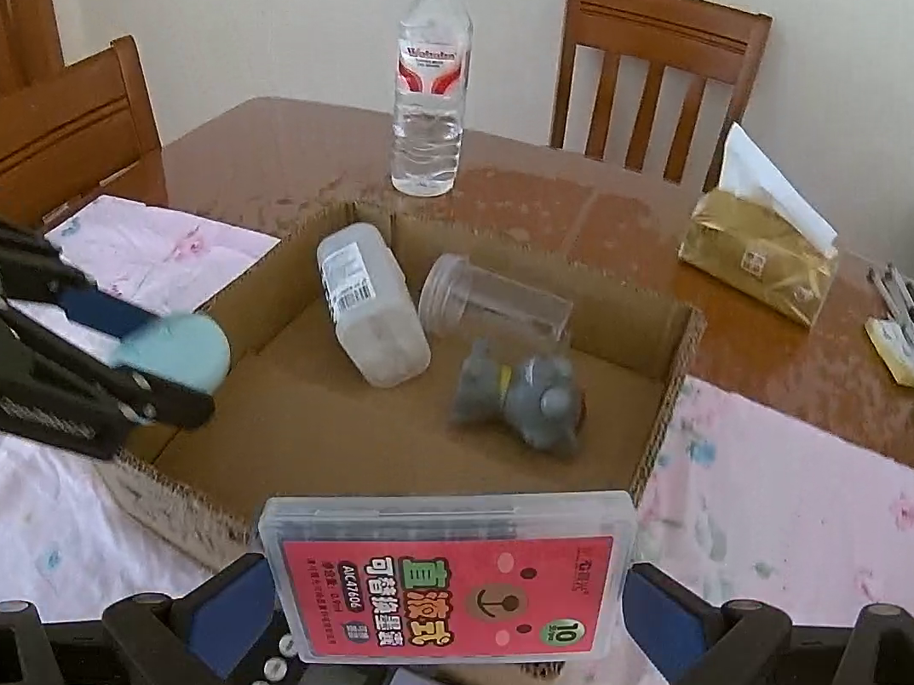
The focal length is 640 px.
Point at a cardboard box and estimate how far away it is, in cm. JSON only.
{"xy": [298, 423], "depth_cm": 35.4}
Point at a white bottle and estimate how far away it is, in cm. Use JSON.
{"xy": [435, 31], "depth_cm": 44.3}
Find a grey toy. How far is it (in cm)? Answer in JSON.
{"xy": [535, 396], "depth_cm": 32.6}
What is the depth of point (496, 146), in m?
0.637
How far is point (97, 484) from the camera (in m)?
0.331
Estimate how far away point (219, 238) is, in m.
0.492
